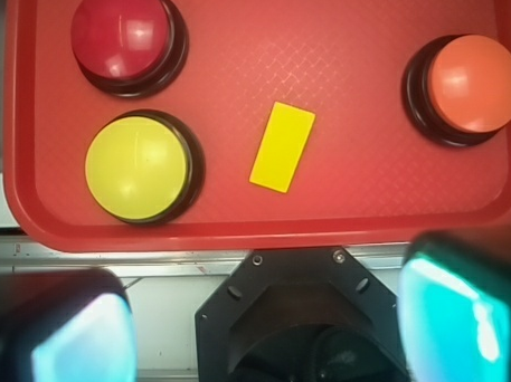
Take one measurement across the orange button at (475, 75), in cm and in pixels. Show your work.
Physical size: about 7.1 cm
Endpoints: (475, 35), (475, 132)
Apparent size = 132 - 35 = 97 px
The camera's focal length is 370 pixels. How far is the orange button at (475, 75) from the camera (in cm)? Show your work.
Depth = focal length * physical size / apparent size = 370 * 7.1 / 97 = 27.1 cm
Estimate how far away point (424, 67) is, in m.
0.271
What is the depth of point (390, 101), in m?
0.294
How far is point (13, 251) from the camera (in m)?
0.288
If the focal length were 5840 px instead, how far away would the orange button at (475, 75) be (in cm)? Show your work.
Depth = focal length * physical size / apparent size = 5840 * 7.1 / 97 = 427.5 cm
